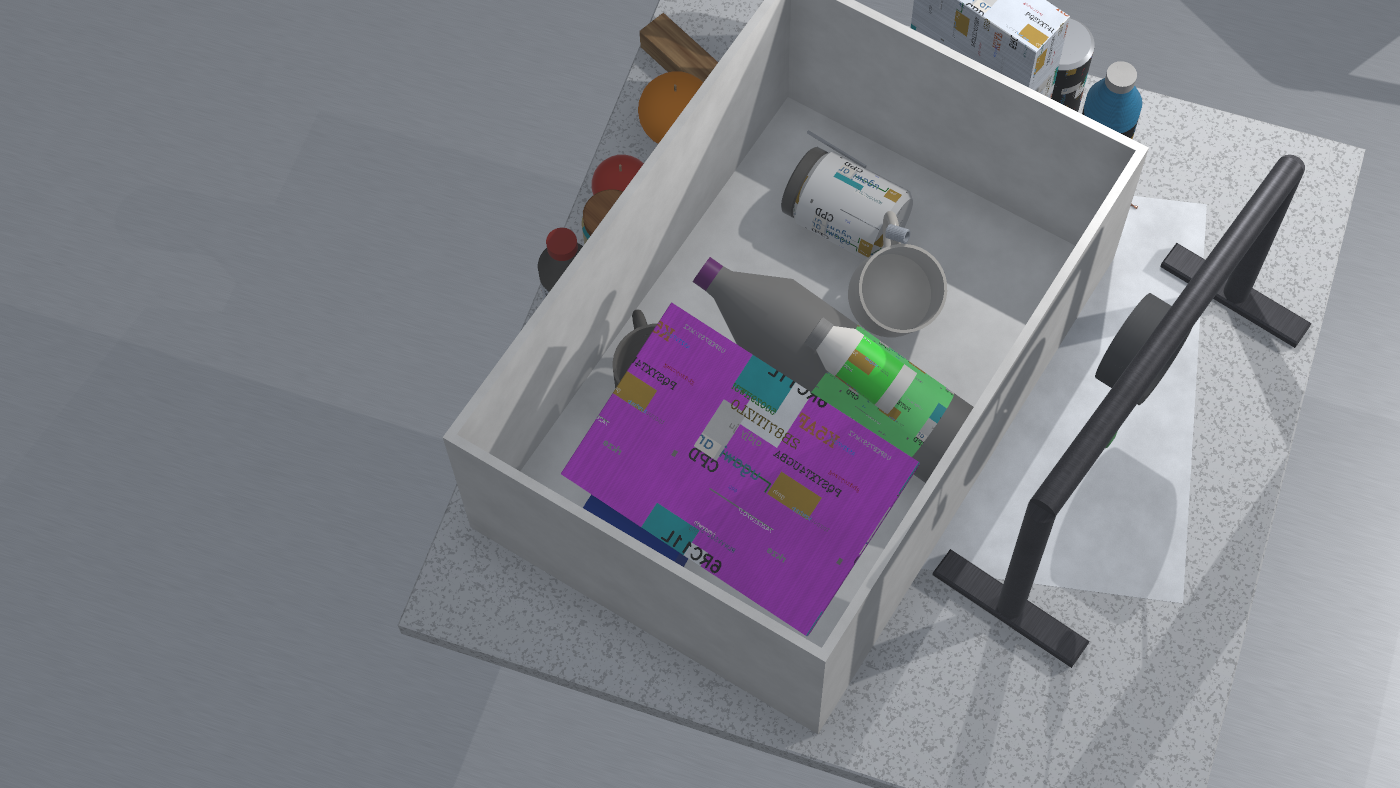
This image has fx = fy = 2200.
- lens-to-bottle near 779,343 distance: 2.10 m
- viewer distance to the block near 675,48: 2.37 m
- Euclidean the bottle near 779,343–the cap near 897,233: 0.17 m
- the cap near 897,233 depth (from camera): 2.15 m
